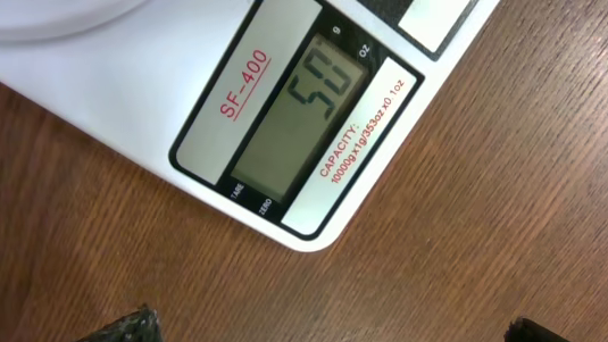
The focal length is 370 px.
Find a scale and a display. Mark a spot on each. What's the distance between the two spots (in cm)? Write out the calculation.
Scale: pixel (259, 97), depth ≈ 11.5 cm
Display: pixel (319, 89), depth ≈ 11.7 cm
Gap across the image ≈ 1.9 cm
Depth gap = 11.7 − 11.5 = 0.2 cm
Straight-line distance = √(gap across the image² + depth gap²) = √(1.9² + 0.2²) = 1.9 cm
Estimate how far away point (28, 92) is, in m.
0.110
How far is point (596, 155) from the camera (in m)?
0.144
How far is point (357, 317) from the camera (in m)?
0.155
